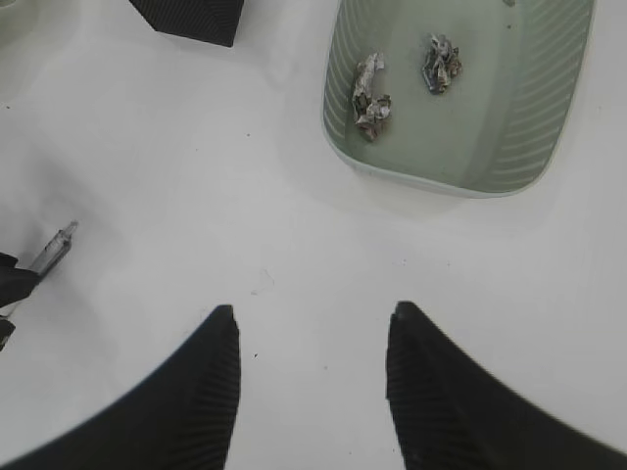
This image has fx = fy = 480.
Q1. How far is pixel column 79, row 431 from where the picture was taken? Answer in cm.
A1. 7

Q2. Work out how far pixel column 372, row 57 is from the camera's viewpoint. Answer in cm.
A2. 37

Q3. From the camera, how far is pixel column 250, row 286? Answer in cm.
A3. 40

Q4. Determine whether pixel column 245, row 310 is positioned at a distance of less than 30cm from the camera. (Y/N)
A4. N

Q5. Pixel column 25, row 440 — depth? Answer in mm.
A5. 398

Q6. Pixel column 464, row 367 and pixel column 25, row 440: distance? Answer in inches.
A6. 17

